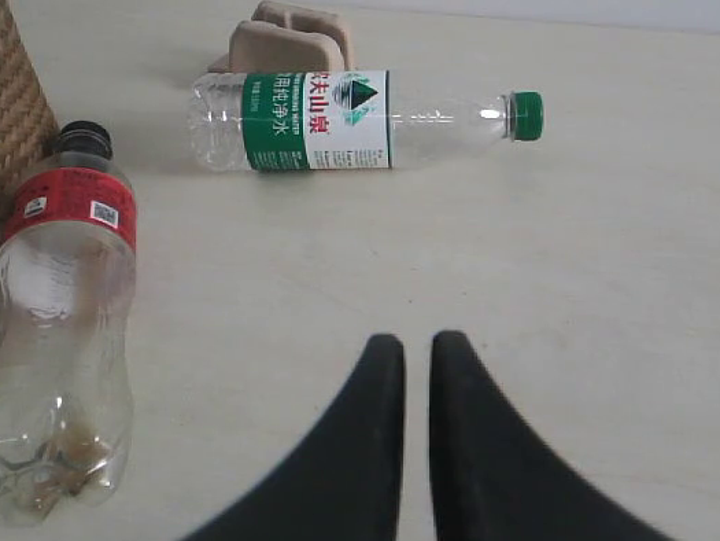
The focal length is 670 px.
Prompt: If the picture were gradually cropped from its left side, which of the green-label bottle near (342, 122) or the red-label bottle near (59, 326) would survive longer?
Response: the green-label bottle

Prompt: Which side of the red-label bottle near (59, 326) would I tap, right or left as seen in the image, to move it closer to the green-label bottle near (342, 122)?
Response: left

